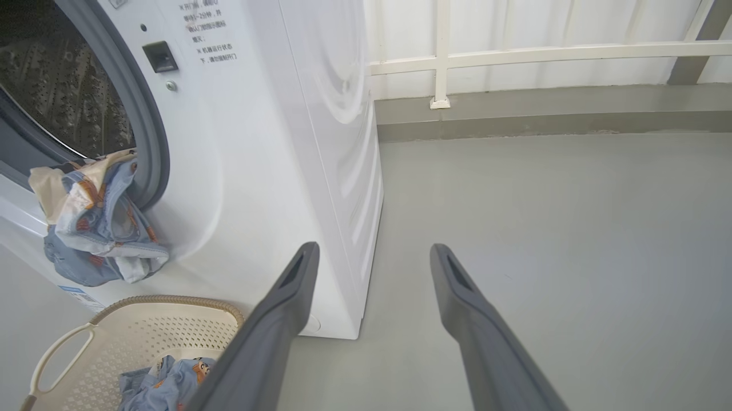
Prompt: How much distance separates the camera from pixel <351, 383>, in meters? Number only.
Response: 0.411

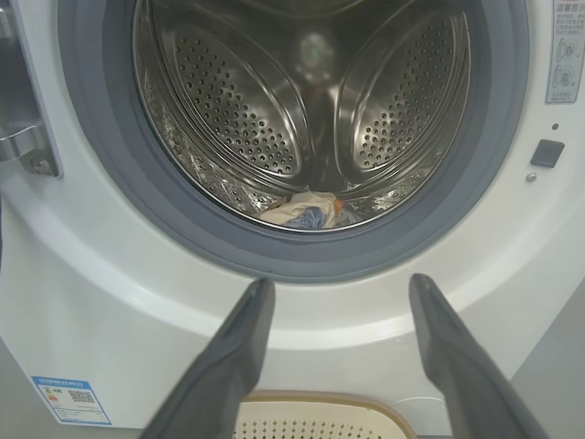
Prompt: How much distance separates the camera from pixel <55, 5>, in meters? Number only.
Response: 0.231

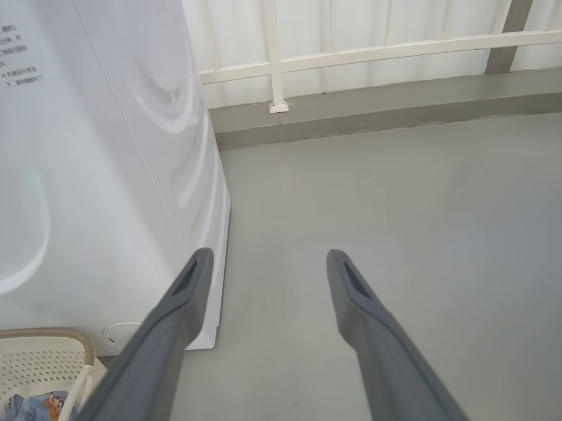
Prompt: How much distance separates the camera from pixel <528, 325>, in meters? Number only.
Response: 0.434

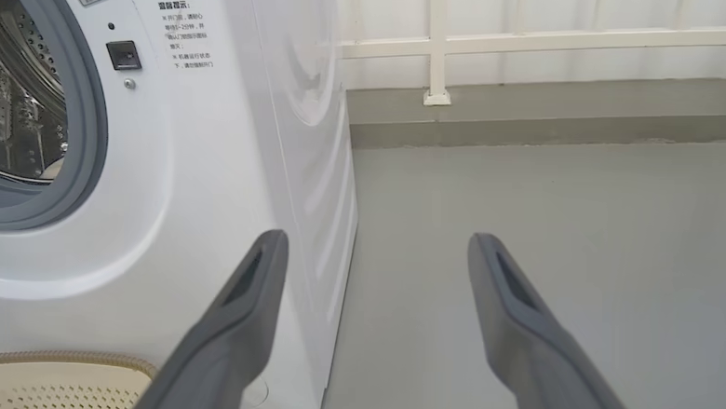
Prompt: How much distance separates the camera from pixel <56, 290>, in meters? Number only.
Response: 0.473

